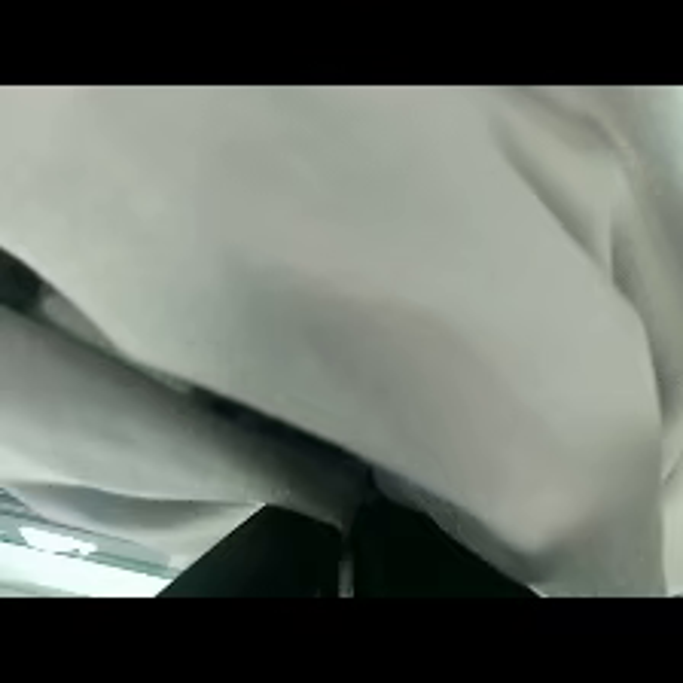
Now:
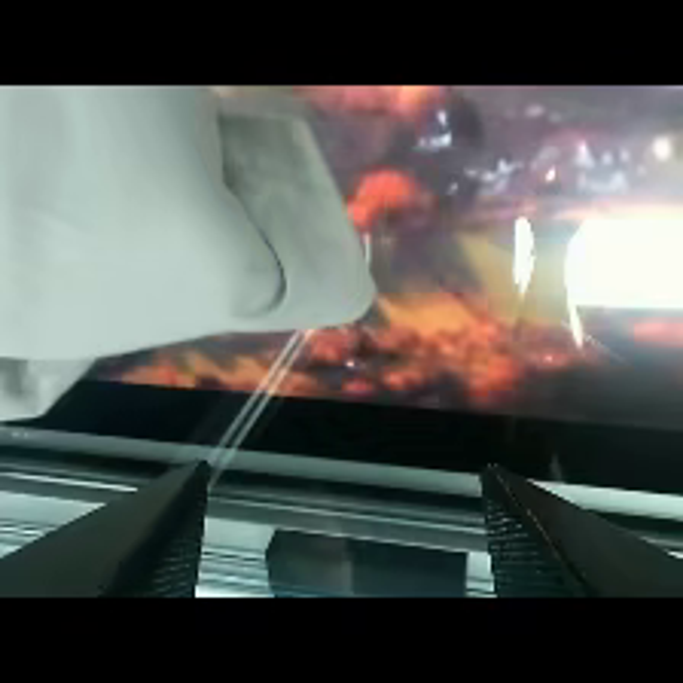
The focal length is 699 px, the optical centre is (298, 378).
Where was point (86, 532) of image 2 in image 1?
on the gripper
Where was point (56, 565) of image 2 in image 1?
on the gripper
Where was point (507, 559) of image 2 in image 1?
on the gripper
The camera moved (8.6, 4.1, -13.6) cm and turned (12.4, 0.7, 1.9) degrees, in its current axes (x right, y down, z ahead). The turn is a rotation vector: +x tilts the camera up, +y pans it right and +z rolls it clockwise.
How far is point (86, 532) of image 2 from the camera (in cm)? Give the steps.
Same point in image 1: it moves with the camera, so can't triangulate
Depth ≈ 12.2 cm
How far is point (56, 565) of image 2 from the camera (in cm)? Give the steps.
Same point in image 1: it moves with the camera, so can't triangulate
Depth ≈ 10.8 cm
